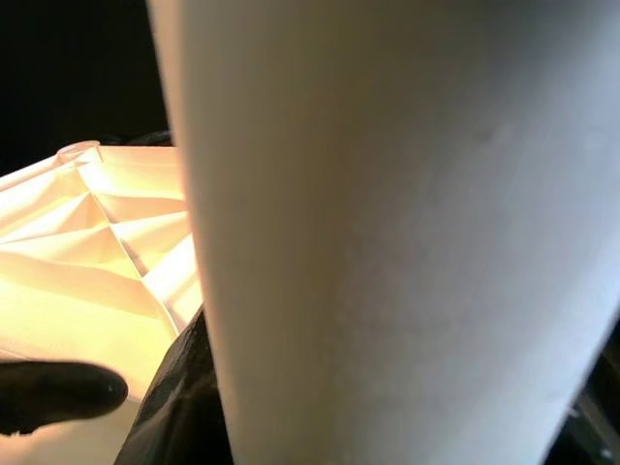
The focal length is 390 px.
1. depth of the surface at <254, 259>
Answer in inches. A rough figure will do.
2 inches
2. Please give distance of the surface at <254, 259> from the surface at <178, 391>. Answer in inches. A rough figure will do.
1 inch
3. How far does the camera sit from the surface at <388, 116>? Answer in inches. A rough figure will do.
2 inches
